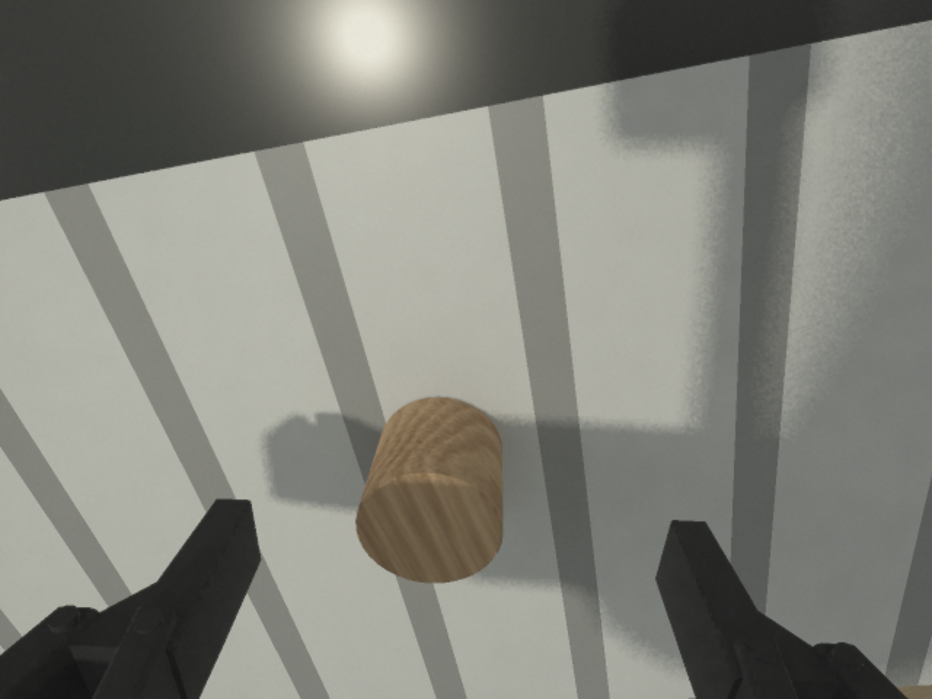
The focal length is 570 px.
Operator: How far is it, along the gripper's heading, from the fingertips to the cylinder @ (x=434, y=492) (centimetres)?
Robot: 1.0 centimetres
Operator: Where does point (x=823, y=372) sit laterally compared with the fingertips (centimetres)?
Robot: right: 10.2 centimetres
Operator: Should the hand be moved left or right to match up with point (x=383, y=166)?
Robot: left
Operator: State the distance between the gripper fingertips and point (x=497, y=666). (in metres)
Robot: 0.125 metres
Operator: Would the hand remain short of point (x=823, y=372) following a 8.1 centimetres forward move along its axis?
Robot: no
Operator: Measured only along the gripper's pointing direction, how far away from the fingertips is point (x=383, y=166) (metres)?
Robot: 0.047 metres
